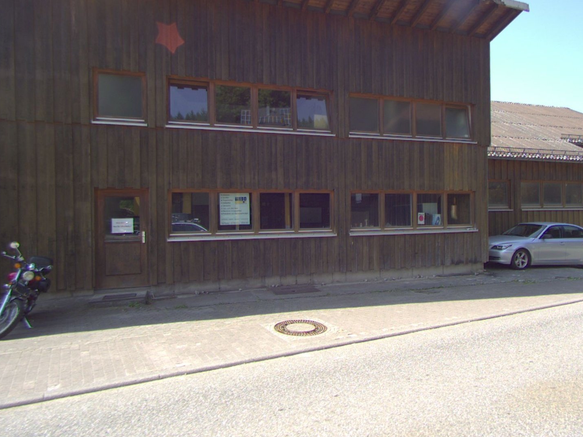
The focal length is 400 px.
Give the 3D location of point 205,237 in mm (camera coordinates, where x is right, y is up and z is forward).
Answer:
(-1942, -406, 9096)

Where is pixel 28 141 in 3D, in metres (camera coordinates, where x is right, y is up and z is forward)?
(-5.18, 1.45, 8.01)

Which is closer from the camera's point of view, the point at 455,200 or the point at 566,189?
the point at 455,200

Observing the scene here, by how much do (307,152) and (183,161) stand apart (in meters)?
2.94

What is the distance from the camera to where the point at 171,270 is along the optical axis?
29.0ft

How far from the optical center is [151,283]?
884 cm

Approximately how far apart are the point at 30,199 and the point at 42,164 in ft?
2.30

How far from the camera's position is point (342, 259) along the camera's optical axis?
33.1 ft

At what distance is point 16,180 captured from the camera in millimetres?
7950

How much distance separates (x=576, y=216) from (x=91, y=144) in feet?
57.8

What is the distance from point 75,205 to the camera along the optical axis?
8.28m

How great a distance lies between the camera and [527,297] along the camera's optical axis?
26.0 ft

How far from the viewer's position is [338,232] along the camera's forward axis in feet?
33.0

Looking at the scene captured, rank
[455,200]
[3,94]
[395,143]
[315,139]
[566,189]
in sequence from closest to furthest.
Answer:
[3,94], [315,139], [395,143], [455,200], [566,189]

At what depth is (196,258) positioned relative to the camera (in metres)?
8.99

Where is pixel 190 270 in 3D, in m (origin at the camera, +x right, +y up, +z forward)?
(-2.24, -1.11, 8.99)

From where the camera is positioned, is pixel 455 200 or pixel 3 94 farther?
pixel 455 200

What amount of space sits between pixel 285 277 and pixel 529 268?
7304 mm

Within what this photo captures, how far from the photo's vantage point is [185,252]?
353 inches

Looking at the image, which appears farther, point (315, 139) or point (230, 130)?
point (315, 139)

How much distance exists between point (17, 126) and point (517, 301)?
1028cm

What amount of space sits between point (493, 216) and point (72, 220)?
44.8 feet

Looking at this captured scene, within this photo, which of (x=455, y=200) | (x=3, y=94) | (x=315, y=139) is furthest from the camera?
(x=455, y=200)
